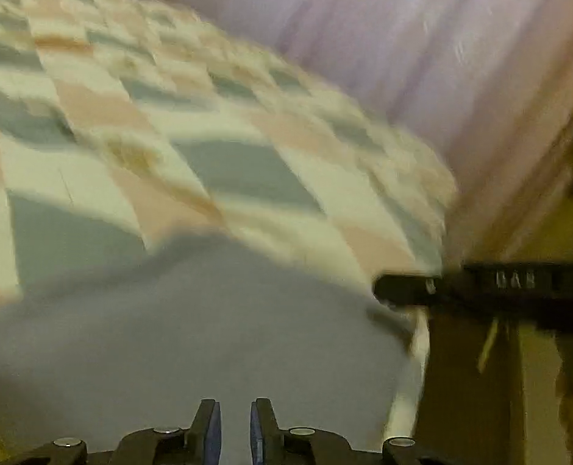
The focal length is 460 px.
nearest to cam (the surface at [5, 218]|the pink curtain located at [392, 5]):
The surface at [5, 218]
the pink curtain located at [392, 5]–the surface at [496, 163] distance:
0.80m
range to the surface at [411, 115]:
1.89m
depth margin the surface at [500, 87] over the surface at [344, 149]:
1.02m
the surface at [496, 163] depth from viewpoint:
1.83m
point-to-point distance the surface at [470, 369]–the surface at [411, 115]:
1.07m
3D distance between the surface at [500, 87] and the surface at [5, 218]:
1.89m
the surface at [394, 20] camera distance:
1.77m
